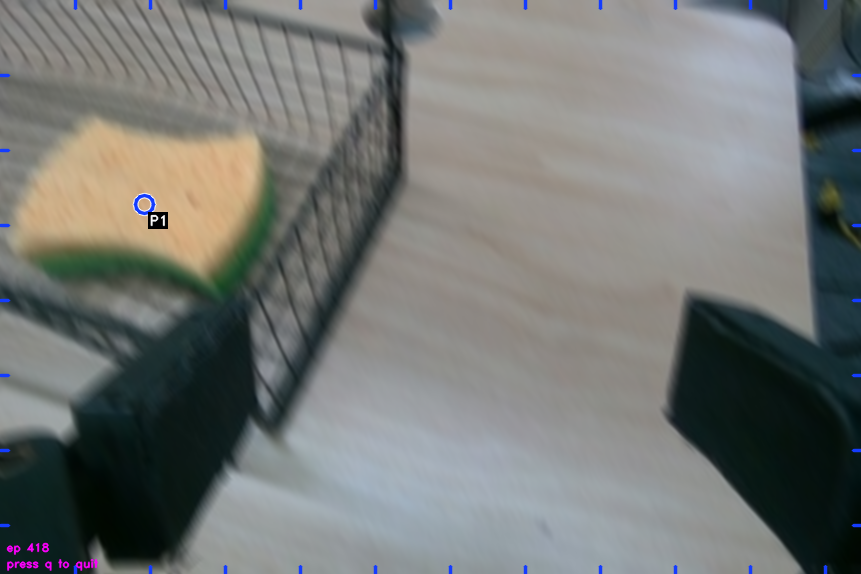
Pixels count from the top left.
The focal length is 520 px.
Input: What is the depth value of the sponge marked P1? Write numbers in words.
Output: twenty-two centimetres
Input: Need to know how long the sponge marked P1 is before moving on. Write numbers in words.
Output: eleven centimetres
